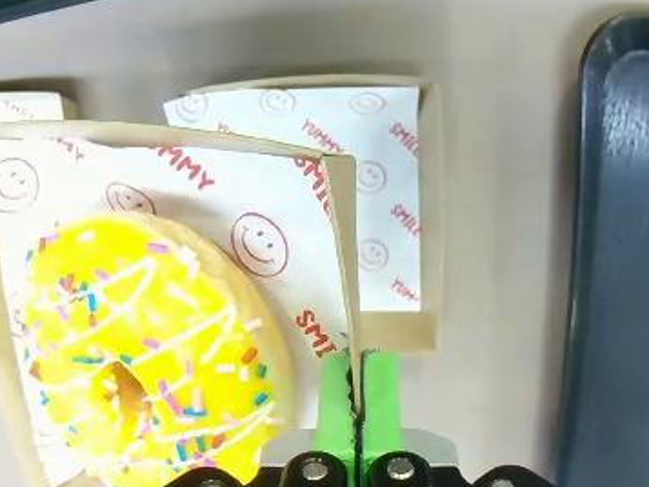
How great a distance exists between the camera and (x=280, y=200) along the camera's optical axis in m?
0.15

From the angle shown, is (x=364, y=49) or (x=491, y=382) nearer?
(x=364, y=49)

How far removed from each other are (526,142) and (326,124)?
10.5cm

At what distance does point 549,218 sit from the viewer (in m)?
0.34

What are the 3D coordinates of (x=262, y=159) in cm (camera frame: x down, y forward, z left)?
(-1.9, 14.4, 1.4)

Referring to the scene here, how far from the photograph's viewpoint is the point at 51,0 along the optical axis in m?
0.33

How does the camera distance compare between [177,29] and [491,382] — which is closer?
[177,29]

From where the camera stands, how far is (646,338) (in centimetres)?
34.6

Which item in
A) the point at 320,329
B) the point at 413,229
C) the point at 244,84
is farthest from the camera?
the point at 413,229

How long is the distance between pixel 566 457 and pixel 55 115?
36.5 cm

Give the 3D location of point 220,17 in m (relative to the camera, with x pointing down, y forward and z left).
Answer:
(-0.119, 0.332, 0.056)

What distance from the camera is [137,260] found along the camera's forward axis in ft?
0.50

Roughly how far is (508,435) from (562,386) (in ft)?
0.18

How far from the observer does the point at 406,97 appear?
32.4 cm

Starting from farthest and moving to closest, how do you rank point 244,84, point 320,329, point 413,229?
point 413,229 → point 244,84 → point 320,329

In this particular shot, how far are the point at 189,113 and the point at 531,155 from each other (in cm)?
17.9

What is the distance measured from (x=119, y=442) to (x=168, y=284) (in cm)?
5.2

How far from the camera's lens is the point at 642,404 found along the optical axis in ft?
1.18

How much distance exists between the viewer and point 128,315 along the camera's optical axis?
0.16m

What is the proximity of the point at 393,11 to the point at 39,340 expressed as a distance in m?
0.24

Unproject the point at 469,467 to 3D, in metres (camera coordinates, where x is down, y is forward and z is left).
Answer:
(0.145, 0.400, -0.092)

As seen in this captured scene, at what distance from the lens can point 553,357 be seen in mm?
366

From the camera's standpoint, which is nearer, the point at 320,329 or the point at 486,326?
the point at 320,329
